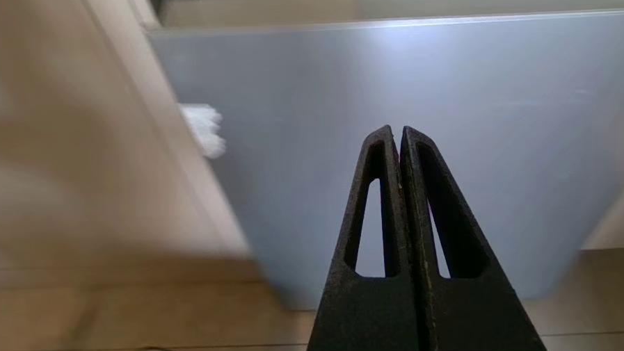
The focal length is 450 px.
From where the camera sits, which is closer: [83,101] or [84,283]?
[83,101]

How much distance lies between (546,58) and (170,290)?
3.372 ft

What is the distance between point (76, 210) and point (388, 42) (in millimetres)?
715

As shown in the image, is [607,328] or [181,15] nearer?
[181,15]

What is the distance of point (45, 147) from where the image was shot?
2.418ft

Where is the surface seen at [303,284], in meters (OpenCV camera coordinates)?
(-0.016, 0.226, 0.941)

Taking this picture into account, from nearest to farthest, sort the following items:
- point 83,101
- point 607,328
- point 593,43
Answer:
1. point 593,43
2. point 83,101
3. point 607,328

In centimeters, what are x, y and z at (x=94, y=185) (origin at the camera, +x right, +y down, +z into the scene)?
(-37.9, 1.6, 81.8)

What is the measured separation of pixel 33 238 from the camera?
3.208 feet

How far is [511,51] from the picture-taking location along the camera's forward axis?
0.44m

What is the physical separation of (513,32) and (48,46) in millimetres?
552

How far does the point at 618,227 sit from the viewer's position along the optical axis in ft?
2.74

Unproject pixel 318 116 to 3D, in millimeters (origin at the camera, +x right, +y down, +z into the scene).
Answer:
(8, -71, 532)

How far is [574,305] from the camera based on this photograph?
0.99 metres

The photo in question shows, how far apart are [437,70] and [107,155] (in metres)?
0.55

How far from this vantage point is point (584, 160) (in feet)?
1.88

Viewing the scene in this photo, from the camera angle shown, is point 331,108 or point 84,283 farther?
point 84,283

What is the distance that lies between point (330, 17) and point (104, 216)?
669mm

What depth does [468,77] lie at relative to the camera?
47.1cm

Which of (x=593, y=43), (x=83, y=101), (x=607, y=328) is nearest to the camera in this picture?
(x=593, y=43)

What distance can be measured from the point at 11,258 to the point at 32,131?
19.81 inches

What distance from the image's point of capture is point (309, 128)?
21.67 inches

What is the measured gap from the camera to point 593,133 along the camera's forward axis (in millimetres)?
530
